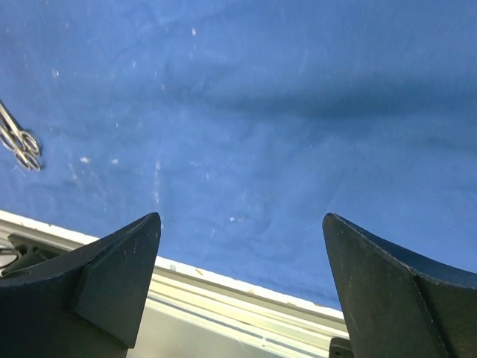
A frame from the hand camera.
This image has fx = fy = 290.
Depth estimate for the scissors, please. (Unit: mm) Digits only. 358
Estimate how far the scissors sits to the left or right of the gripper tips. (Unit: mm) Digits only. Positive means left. 280
